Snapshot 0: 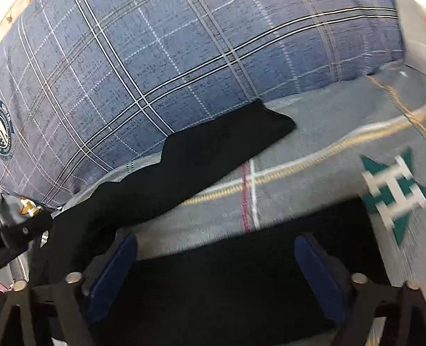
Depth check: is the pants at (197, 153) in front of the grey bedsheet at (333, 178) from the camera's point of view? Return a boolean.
false
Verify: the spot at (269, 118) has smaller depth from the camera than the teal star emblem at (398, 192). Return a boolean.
false
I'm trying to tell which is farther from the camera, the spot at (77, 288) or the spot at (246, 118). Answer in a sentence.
It's the spot at (246, 118).
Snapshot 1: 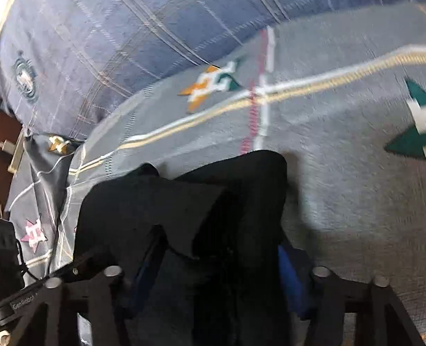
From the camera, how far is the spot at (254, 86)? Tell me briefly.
About 19.9 cm.
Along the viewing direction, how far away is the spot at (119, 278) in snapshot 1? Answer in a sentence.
It's about 7.2 cm away.
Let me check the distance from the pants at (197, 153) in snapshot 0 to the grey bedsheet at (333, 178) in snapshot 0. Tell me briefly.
About 18.2 cm, straight-line.
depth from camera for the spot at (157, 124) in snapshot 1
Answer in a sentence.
The depth is 27.8 cm.
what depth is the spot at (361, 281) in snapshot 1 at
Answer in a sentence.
I'd say 9.2 cm.
